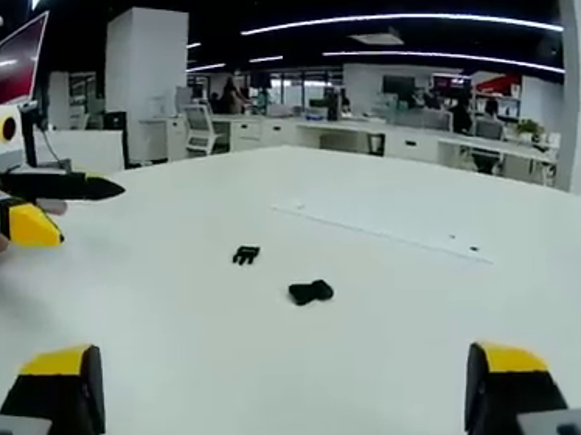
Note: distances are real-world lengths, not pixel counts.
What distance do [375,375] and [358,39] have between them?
237.10 inches

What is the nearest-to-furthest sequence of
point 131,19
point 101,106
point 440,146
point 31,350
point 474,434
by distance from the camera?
point 474,434, point 31,350, point 440,146, point 131,19, point 101,106

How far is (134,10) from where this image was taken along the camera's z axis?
3778mm

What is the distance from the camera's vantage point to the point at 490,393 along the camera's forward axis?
0.071 m

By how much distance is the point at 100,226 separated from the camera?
373mm

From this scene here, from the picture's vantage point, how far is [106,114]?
4289 millimetres

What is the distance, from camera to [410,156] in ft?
7.447

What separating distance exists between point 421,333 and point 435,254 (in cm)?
13.6

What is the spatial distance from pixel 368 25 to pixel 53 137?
5.302 meters

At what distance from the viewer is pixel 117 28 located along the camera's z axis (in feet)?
13.348

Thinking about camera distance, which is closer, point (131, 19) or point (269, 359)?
point (269, 359)

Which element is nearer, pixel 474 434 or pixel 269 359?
pixel 474 434

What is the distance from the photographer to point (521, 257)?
30.3 cm

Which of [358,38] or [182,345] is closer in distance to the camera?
[182,345]

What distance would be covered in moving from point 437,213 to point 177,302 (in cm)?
37.2

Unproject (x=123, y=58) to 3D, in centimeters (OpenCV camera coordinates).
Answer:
(-252.8, -241.2, 407.3)

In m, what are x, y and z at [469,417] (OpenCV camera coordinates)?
(0.057, 0.064, 0.078)

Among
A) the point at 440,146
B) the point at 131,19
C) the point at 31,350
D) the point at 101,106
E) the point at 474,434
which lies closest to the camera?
the point at 474,434

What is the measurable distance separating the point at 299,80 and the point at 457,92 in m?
2.747

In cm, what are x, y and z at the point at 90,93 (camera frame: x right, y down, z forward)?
(-349.3, -215.4, 466.6)

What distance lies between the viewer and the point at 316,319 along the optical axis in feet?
0.733

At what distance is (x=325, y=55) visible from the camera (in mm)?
5279

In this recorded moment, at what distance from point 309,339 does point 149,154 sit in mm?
4846
